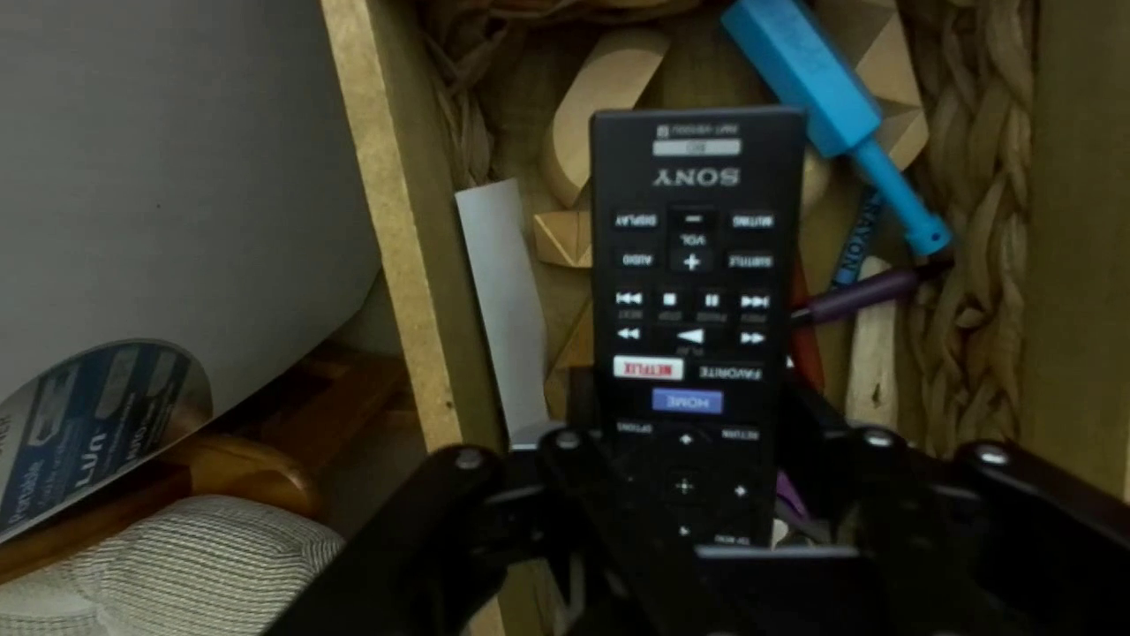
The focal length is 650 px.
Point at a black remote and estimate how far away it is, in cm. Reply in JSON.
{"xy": [696, 169], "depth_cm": 13.4}
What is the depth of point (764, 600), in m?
0.087
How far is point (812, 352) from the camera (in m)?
0.272
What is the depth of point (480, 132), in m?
0.241
